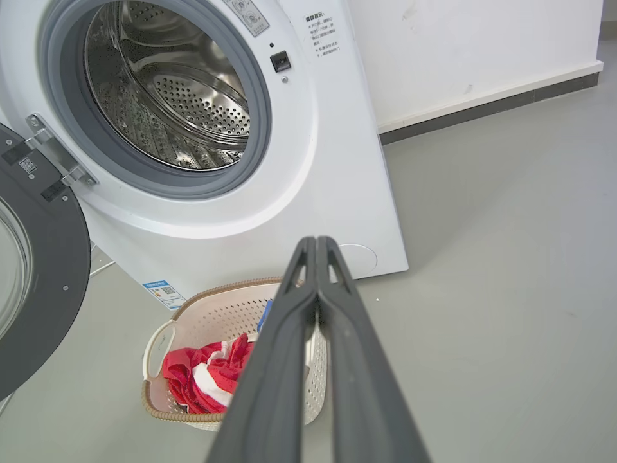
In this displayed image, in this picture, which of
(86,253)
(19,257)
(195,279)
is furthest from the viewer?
(195,279)

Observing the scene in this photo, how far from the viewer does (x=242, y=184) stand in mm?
559

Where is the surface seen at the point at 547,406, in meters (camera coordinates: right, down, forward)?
(0.350, 0.257, 0.449)

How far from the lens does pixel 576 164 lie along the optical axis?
74.9 cm

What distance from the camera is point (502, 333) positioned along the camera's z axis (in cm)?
54.3

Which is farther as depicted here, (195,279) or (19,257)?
(195,279)

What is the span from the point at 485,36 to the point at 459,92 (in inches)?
6.22

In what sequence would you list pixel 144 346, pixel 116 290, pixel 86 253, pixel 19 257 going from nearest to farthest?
pixel 19 257
pixel 86 253
pixel 144 346
pixel 116 290

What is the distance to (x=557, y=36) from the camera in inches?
33.49

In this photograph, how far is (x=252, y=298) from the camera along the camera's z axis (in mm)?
645

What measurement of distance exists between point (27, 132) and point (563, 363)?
3.088 ft

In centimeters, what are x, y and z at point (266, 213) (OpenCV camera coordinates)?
(-7.9, -3.5, 58.6)

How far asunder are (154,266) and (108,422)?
0.358m

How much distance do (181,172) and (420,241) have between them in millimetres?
552

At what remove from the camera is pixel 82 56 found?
0.481 meters

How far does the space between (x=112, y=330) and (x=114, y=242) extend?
0.402m

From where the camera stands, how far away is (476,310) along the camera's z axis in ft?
1.932

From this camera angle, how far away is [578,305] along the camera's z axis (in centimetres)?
53.0

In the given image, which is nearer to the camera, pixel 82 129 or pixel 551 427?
pixel 551 427

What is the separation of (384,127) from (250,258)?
662 mm

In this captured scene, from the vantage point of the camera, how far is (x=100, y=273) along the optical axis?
3.858 ft

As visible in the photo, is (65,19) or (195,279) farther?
(195,279)

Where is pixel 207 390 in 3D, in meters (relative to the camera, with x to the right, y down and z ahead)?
(-0.167, 0.261, 0.520)
